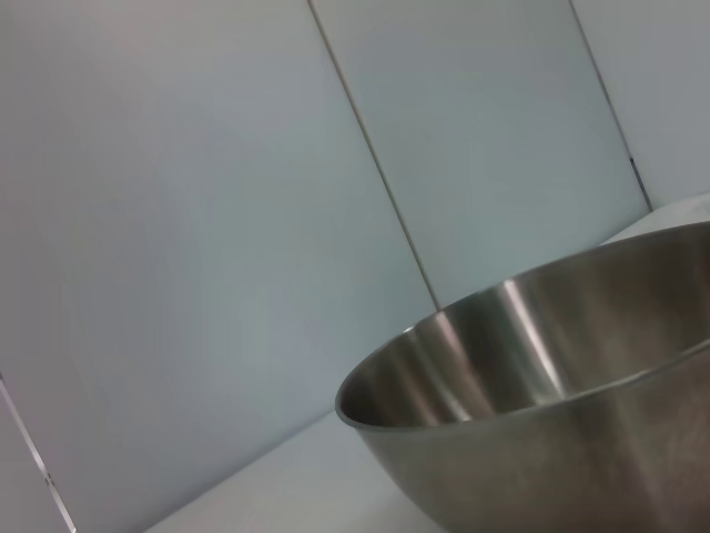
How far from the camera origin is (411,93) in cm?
72.5

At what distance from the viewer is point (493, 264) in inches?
30.58

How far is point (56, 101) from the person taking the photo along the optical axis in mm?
538

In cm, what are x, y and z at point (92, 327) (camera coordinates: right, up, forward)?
(-20.4, -4.6, 54.6)

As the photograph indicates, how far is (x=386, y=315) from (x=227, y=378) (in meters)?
0.180

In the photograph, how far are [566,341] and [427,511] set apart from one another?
0.162 metres

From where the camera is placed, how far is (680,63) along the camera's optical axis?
0.836 meters

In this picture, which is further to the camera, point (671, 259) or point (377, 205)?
point (377, 205)

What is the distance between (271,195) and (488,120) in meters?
0.298

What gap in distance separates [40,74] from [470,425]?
46.2 cm

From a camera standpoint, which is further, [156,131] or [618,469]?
[156,131]

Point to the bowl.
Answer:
[555,401]

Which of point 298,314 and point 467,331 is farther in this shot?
point 298,314

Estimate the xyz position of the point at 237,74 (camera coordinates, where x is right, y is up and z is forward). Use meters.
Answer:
(-0.100, 0.178, 0.620)

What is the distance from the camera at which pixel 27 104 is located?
0.527 metres

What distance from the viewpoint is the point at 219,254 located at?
60.2cm

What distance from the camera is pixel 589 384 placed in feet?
1.261

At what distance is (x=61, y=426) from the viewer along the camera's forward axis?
1.741 feet
